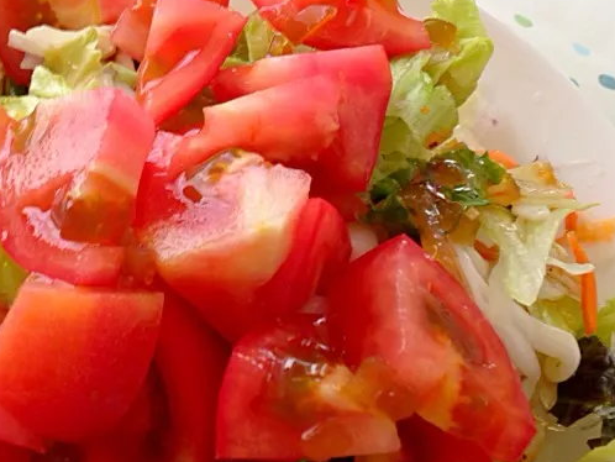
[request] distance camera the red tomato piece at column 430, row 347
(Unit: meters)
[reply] about 0.248 m
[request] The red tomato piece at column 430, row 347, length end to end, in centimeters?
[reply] about 4.7 cm
